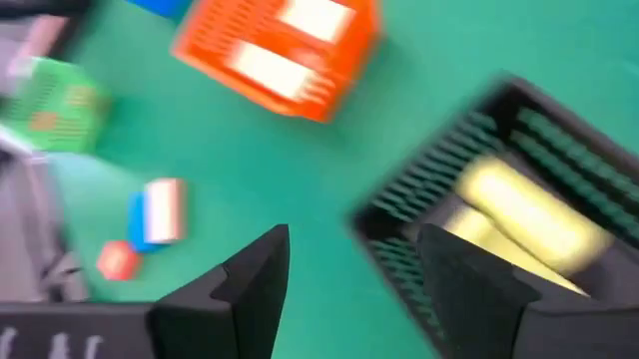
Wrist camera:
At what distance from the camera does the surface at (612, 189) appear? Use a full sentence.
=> From the lens, the surface at (612, 189) is about 13.8cm away.
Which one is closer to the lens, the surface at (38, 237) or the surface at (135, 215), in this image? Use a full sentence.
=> Out of the surface at (38, 237) and the surface at (135, 215), closest to the camera is the surface at (135, 215).
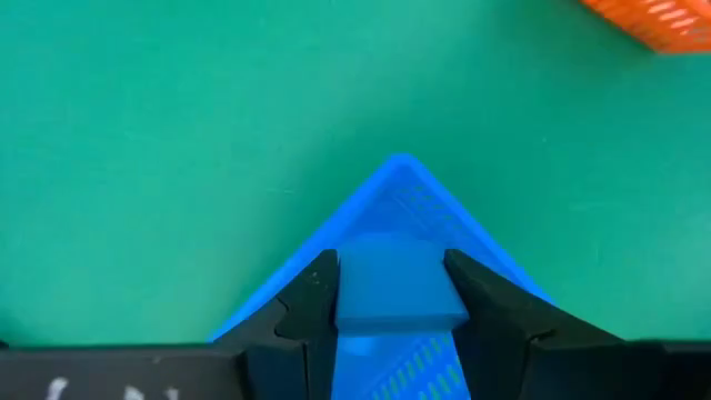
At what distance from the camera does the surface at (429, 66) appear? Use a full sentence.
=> From the lens, the surface at (429, 66) is about 21.3cm away.
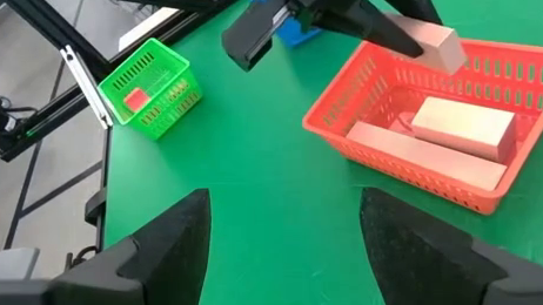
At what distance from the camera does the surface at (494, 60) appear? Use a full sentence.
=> From the lens, the surface at (494, 60) is about 26.9cm away.
